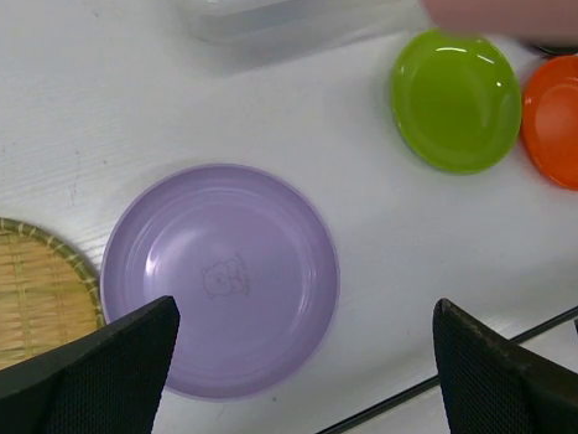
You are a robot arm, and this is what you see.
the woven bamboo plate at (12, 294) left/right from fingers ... 0.235 meters left
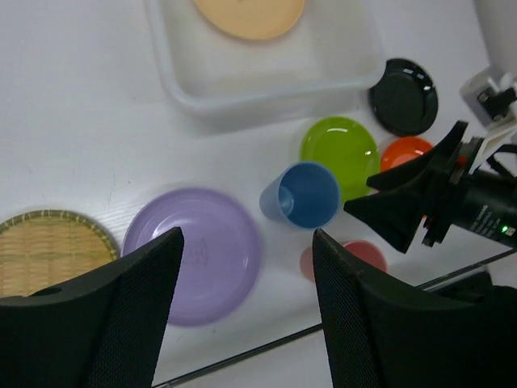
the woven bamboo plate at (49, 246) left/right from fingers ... 0.274 meters left
